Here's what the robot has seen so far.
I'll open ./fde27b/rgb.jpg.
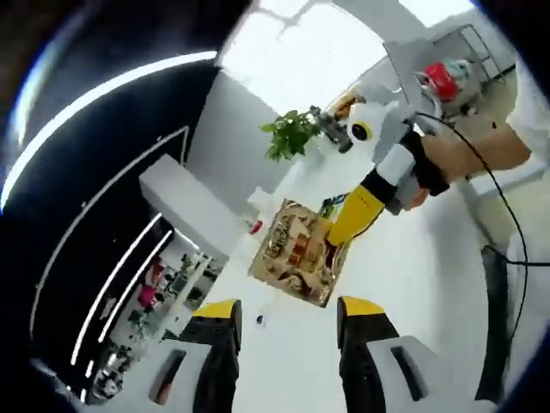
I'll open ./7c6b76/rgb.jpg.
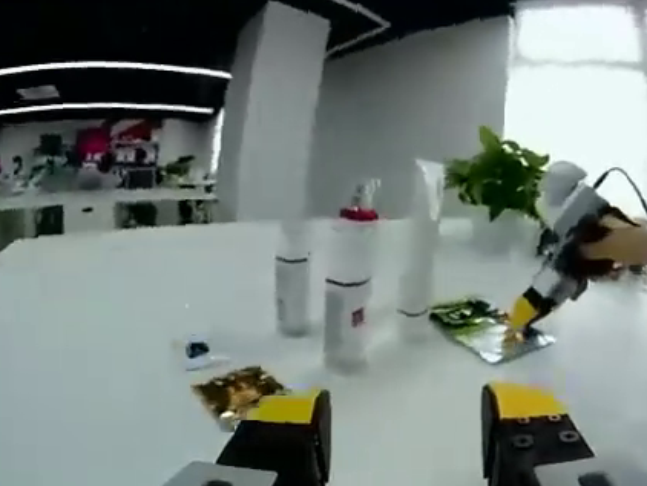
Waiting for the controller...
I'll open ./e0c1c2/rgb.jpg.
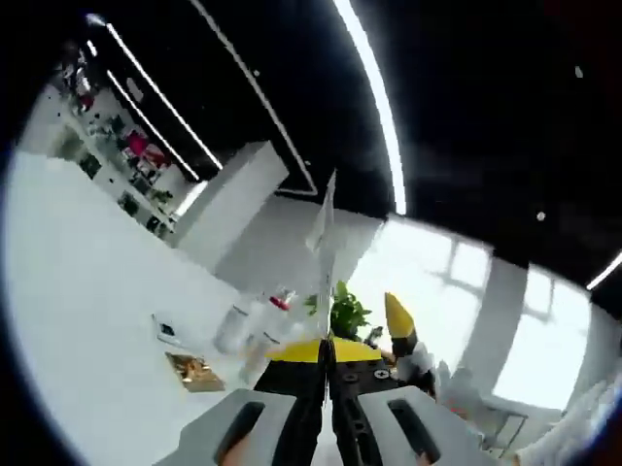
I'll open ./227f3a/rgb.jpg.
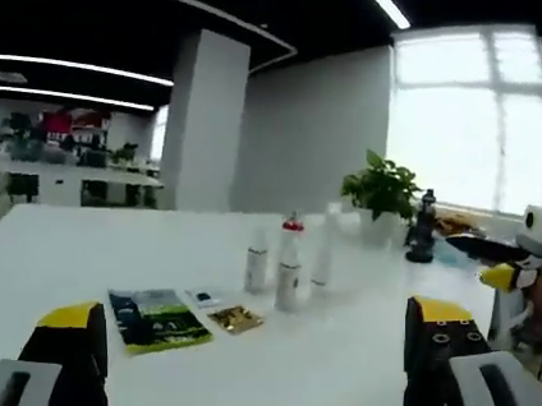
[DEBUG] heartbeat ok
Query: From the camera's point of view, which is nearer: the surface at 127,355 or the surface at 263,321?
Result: surface at 127,355
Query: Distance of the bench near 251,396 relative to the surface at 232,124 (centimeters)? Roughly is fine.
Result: 307
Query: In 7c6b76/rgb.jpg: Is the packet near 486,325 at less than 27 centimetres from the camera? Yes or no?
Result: No
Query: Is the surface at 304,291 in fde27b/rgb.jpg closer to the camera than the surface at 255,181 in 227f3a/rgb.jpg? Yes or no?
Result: Yes
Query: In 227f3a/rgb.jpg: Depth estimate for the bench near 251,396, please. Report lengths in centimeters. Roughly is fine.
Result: 23
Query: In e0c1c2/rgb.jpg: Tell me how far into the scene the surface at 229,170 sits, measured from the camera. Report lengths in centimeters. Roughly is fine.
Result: 267
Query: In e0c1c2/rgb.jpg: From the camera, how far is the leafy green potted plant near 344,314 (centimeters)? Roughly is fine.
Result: 98
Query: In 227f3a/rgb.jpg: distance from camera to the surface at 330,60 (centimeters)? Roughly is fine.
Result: 294
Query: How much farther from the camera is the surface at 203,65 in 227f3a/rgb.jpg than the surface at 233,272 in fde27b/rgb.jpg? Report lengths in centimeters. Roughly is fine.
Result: 181
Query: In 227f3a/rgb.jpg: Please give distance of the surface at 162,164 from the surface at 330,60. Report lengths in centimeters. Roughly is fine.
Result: 242
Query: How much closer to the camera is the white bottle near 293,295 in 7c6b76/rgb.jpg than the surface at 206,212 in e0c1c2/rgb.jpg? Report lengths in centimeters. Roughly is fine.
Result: 203
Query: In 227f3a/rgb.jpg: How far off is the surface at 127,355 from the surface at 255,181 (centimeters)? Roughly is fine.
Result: 365
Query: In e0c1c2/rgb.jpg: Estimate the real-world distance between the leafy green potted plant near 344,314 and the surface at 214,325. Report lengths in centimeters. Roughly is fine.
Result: 72
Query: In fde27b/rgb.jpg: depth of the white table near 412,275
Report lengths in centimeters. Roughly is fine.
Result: 18
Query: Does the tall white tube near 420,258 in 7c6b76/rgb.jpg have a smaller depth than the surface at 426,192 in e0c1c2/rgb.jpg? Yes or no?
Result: Yes
